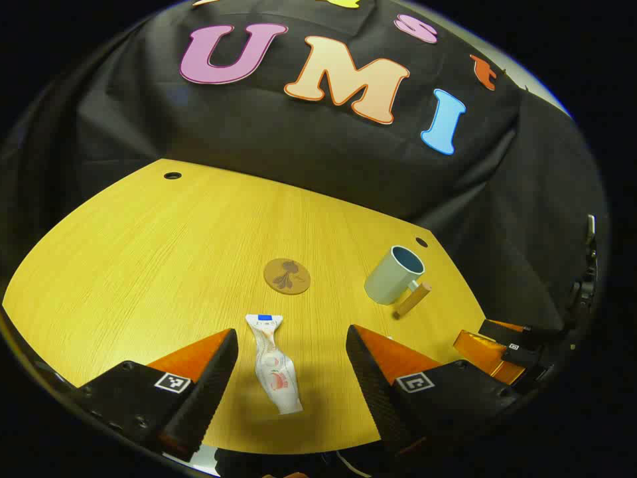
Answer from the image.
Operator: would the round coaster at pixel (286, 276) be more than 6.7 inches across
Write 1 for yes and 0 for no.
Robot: 0
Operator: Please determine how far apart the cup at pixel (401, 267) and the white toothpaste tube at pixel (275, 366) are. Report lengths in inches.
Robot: 9.2 inches.
